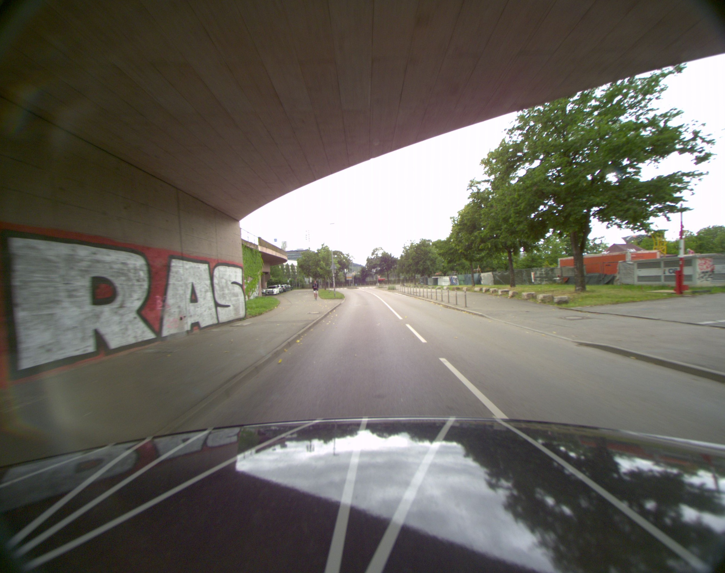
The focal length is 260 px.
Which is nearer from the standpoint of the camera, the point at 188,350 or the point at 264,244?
the point at 188,350

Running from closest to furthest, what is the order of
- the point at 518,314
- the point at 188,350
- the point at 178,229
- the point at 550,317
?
the point at 188,350 < the point at 178,229 < the point at 550,317 < the point at 518,314

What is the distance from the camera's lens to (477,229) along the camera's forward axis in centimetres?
2123

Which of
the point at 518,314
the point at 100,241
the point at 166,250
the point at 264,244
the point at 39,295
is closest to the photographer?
the point at 39,295

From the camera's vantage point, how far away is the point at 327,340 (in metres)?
7.97

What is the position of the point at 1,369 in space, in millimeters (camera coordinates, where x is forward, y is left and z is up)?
(3943, 5412, -1252)

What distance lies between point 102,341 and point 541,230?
68.4ft

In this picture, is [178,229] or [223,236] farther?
[223,236]

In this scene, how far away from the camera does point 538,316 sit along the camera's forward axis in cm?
1035

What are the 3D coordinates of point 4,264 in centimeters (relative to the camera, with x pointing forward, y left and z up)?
(406, 553, 34)

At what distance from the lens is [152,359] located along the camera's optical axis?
19.5 feet

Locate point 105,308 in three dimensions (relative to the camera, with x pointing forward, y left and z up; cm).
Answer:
(551, 541, -47)

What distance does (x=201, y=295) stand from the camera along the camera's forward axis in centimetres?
875

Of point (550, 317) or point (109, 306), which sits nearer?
point (109, 306)

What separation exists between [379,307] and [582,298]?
10863mm

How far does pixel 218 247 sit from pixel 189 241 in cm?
167

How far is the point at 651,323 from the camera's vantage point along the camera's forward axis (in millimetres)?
7497

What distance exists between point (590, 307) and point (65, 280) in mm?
16284

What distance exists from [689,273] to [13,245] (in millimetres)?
24454

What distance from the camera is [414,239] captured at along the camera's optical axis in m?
61.5

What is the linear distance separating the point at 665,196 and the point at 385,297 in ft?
65.6

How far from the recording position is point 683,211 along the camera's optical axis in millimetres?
10490

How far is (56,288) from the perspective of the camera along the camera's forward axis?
4686 mm
